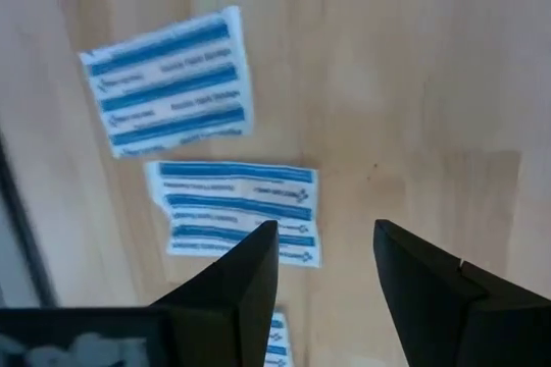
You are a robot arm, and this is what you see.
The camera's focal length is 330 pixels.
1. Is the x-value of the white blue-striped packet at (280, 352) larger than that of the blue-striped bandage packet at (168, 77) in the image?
Yes
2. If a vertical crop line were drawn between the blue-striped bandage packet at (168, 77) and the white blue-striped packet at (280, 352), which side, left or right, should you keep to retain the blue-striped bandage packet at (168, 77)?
Left
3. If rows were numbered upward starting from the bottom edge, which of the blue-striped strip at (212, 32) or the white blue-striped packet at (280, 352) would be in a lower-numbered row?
The white blue-striped packet
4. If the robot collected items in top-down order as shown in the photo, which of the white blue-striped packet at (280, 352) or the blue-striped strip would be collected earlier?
The blue-striped strip
